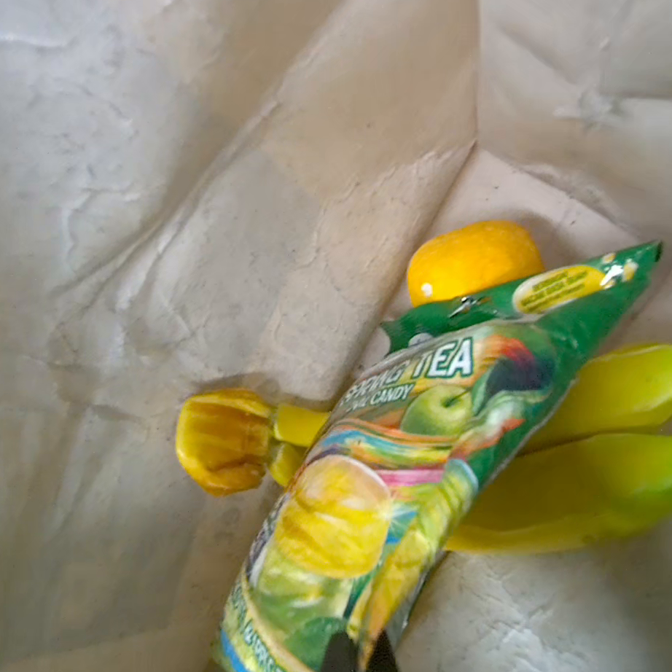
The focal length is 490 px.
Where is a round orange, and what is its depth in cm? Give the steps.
Pixel: (472, 259)
Endpoints: (406, 279), (533, 239)
Apparent size = √((533 - 406)² + (279 - 239)²) = 133 px
Actual size ≈ 4.9 cm
Distance = focal length · actual size / apparent size = 490 · 4.9 / 133 = 18.1 cm
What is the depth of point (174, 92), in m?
0.113
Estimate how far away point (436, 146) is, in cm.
21.2
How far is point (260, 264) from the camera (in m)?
0.176
